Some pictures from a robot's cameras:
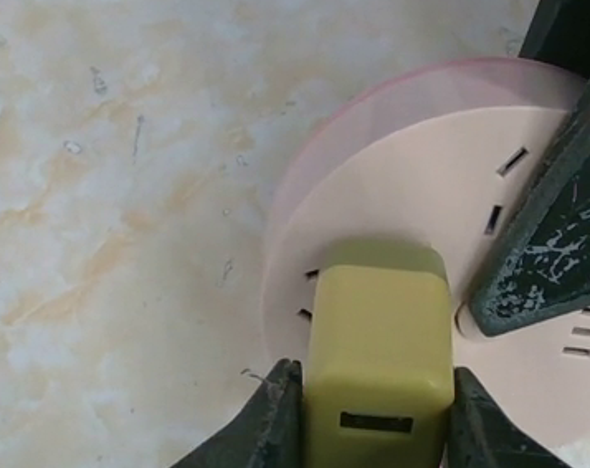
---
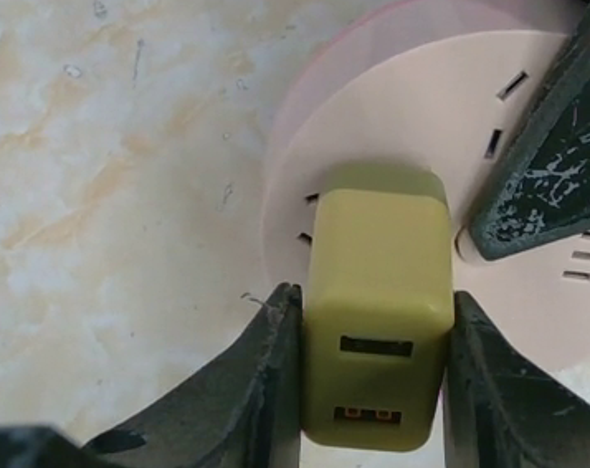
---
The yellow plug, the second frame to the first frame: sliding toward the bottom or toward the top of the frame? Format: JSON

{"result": "toward the bottom"}

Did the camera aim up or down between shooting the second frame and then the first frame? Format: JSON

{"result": "up"}

